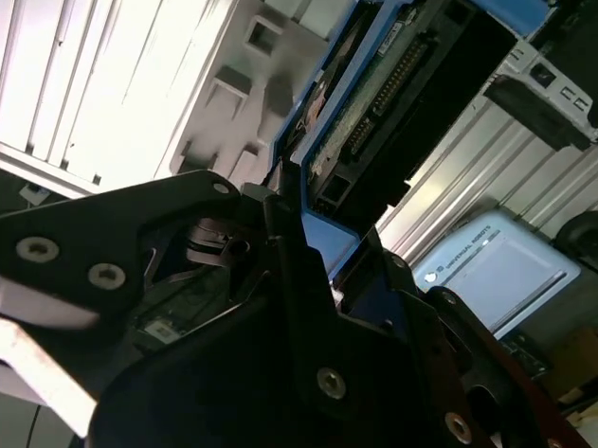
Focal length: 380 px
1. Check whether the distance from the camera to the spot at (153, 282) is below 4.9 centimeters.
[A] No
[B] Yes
A
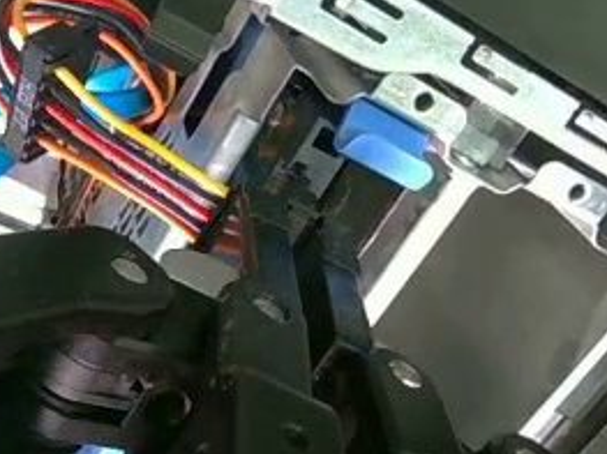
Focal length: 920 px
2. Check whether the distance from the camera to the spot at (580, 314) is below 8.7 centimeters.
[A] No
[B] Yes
A
